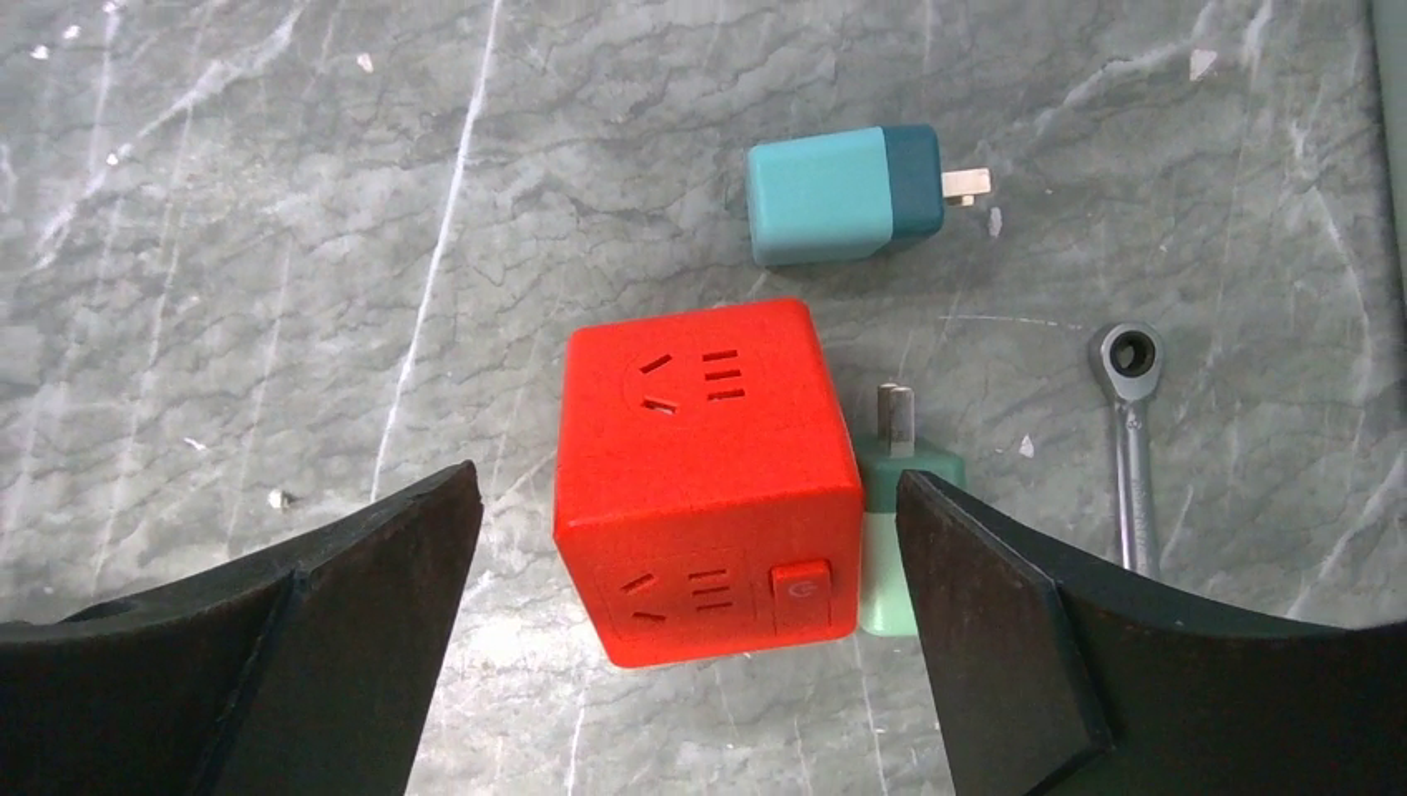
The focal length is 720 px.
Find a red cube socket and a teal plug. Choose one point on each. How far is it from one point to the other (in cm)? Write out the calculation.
Red cube socket: at (710, 504), depth ≈ 13.4 cm
Teal plug: at (851, 189), depth ≈ 16.8 cm
Gap across the image ≈ 7.6 cm
Depth gap = 16.8 − 13.4 = 3.4 cm
Straight-line distance = √(gap across the image² + depth gap²) = √(7.6² + 3.4²) = 8.3 cm
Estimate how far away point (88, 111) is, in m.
0.21
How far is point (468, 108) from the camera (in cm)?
20.7
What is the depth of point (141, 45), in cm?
20.6
